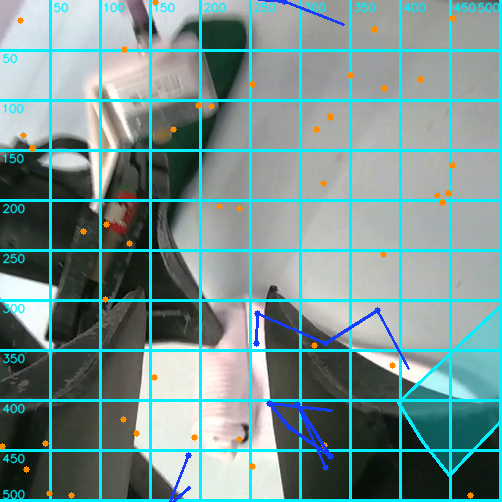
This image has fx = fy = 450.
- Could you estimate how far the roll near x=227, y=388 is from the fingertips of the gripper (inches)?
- 5.5 inches.
